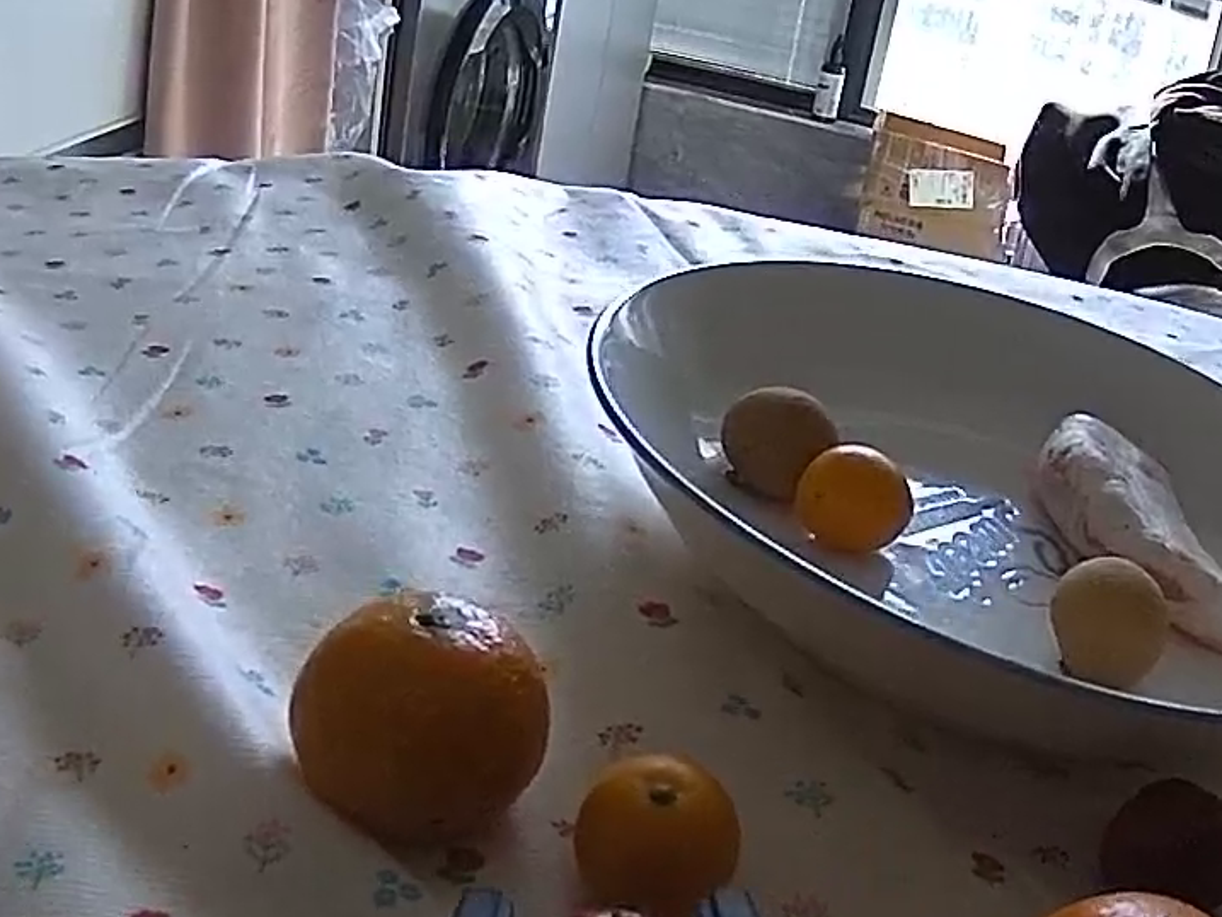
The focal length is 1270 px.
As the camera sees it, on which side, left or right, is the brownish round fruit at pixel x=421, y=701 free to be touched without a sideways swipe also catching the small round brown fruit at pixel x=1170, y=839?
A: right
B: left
B
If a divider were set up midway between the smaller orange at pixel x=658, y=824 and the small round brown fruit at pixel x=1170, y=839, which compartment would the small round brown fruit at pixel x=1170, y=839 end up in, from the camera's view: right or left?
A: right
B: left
A
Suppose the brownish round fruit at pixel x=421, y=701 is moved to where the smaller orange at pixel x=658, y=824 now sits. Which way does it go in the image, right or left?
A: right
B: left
A
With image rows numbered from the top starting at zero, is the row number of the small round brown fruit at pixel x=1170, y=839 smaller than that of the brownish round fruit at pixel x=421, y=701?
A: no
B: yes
A
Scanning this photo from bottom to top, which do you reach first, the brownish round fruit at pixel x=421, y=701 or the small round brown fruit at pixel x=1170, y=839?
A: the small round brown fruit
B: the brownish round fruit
A
